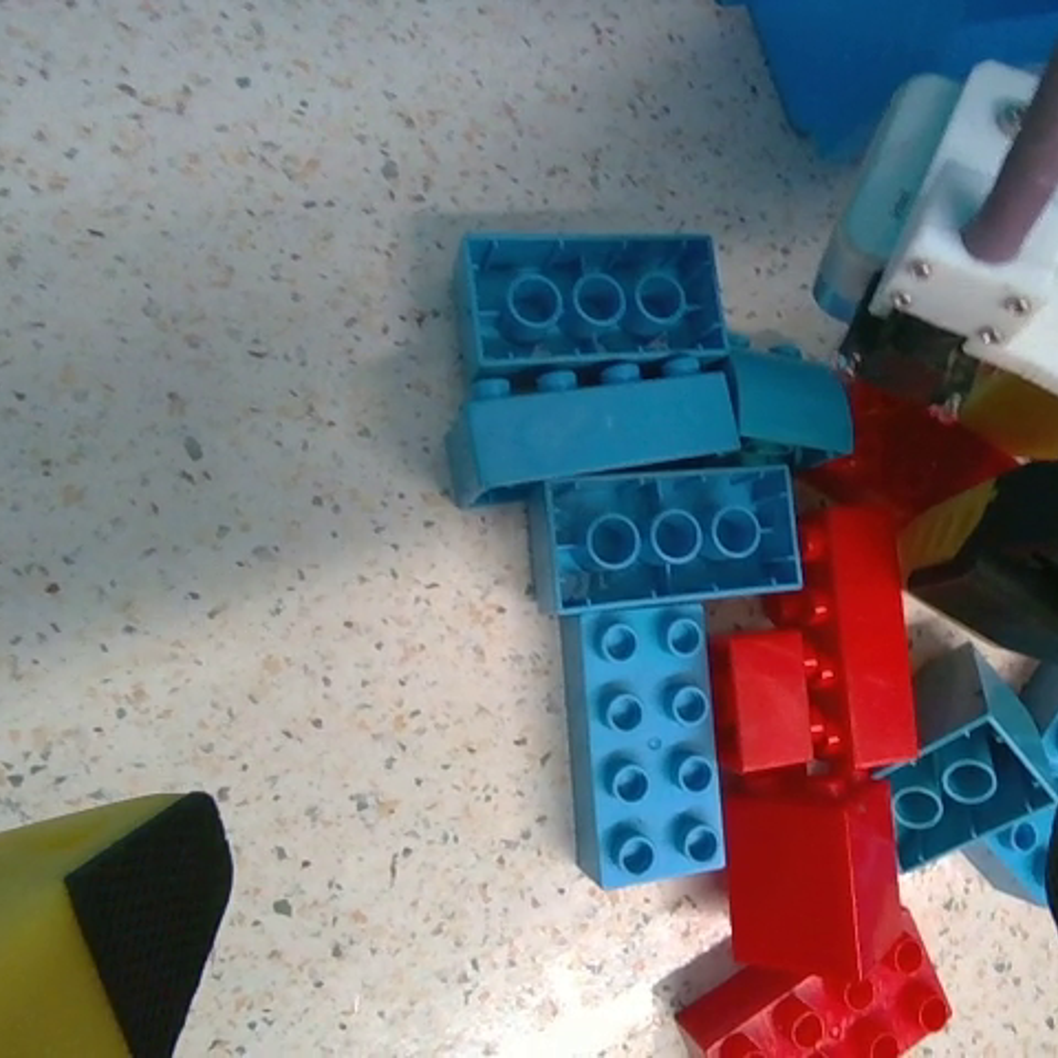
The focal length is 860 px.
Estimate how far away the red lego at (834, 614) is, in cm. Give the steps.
True size ~ 6.3 cm
Endpoints: (823, 513), (851, 769)
Apparent size = sqrt((851 - 823)**2 + (769 - 513)**2) = 258 px
Distance from the camera = focal length * true size / apparent size = 860 * 6.3 / 258 = 21.0 cm
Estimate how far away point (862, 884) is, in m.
0.196
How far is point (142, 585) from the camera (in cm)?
18.9
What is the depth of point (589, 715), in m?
0.198
